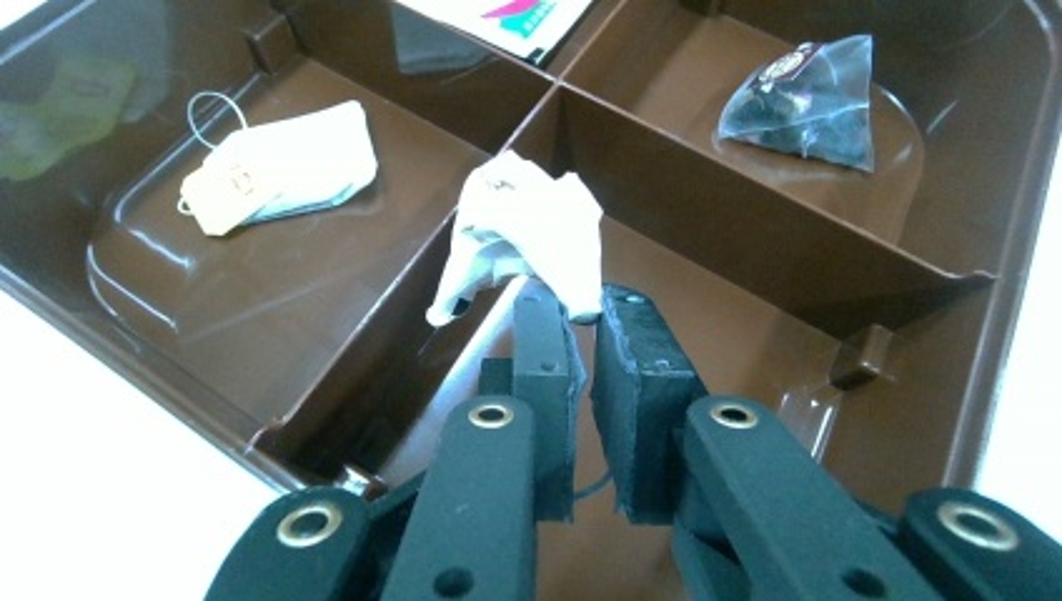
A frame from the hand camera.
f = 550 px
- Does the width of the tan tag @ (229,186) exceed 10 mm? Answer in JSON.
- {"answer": true}
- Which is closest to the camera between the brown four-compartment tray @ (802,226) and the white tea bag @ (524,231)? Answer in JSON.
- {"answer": "white tea bag"}
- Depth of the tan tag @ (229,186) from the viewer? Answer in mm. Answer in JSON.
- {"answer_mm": 186}
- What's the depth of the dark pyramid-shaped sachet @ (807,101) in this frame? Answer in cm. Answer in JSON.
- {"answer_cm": 19.6}
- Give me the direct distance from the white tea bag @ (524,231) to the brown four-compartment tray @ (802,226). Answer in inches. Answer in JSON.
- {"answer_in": 3.7}
